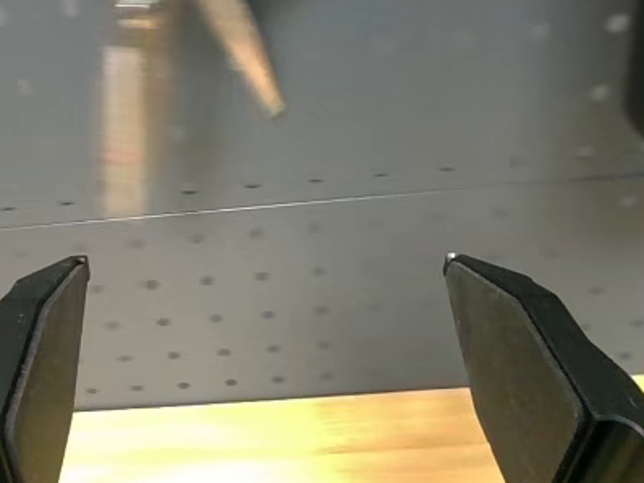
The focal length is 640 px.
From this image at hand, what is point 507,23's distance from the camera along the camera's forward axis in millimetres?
216

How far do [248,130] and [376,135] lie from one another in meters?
0.046

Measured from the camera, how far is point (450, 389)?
0.335 m

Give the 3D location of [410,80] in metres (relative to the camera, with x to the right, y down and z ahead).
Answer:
(0.029, -0.055, 0.223)

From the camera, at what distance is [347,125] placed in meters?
0.232

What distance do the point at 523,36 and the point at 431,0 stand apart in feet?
0.112

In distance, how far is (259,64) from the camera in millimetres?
217

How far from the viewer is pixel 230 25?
0.209 m

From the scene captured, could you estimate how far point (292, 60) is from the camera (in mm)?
217

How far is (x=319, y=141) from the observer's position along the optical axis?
235 mm

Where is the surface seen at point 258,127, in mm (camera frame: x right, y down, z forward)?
(-23, -41, 230)

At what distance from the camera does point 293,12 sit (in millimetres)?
208

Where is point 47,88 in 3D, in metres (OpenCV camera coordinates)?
(-0.094, -0.053, 0.212)

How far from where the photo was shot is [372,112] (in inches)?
9.04
